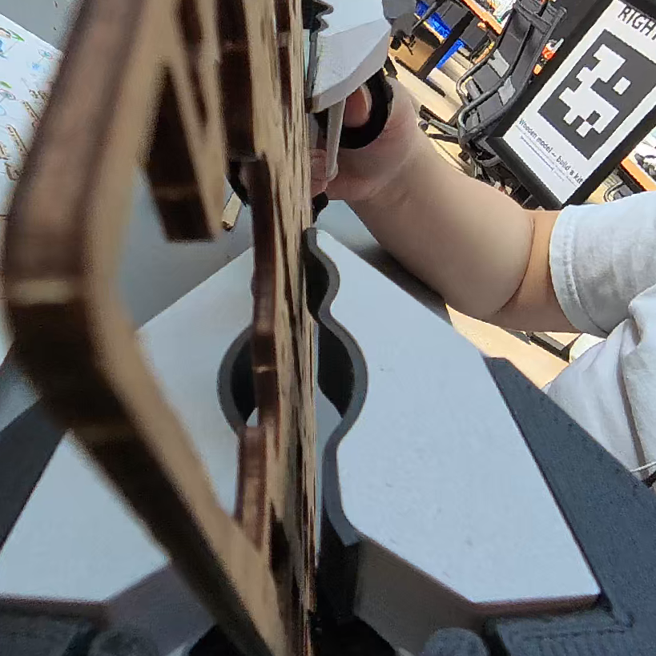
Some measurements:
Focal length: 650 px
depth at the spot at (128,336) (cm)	3.5
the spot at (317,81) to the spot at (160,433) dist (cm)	16.3
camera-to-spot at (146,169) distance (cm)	5.3
